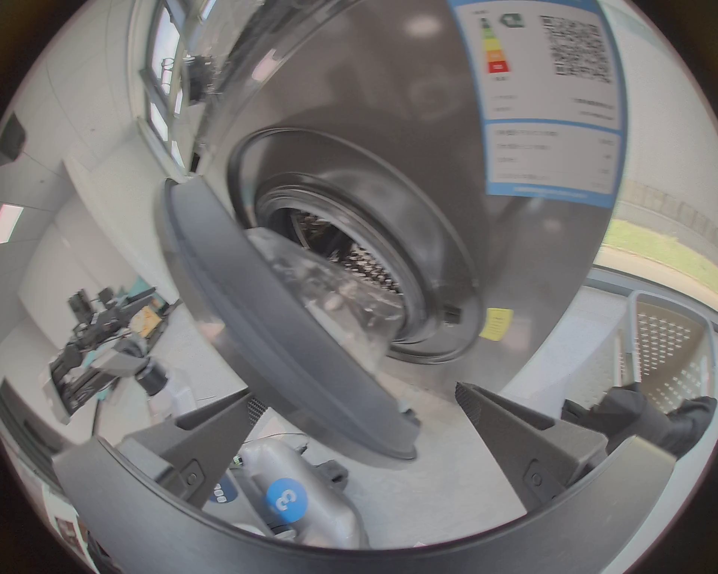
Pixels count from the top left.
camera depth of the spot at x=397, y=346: 0.355 metres
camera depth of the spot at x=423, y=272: 0.173 metres
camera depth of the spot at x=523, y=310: 0.124 metres
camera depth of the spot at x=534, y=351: 0.148 metres
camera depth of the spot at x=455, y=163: 0.084 metres
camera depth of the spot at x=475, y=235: 0.109 metres
